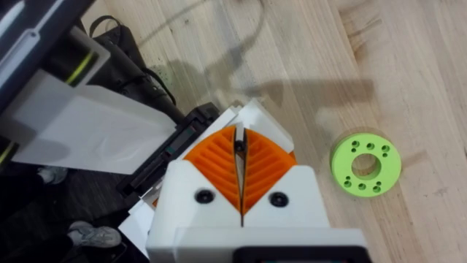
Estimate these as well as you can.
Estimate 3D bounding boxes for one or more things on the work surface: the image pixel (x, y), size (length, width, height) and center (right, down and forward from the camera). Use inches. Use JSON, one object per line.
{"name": "green plastic ring", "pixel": [387, 172], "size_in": [3.5, 3.4, 0.8], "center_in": [7.2, 1.8, 14.7]}

